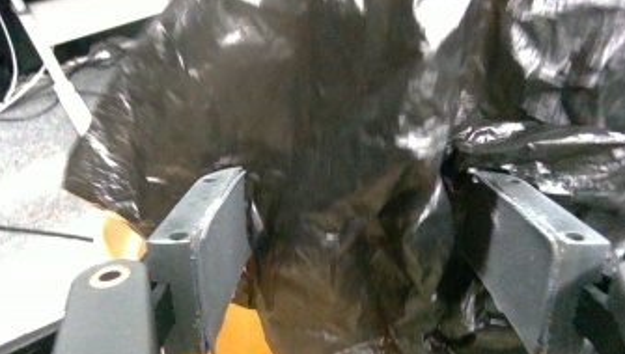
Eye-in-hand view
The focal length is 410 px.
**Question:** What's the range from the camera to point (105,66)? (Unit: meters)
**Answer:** about 1.812 m

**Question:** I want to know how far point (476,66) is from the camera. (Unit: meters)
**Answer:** about 0.102 m

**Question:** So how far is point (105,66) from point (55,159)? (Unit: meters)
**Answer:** about 0.582 m

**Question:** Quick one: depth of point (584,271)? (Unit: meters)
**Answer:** about 0.068 m

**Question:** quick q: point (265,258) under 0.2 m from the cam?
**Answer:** yep

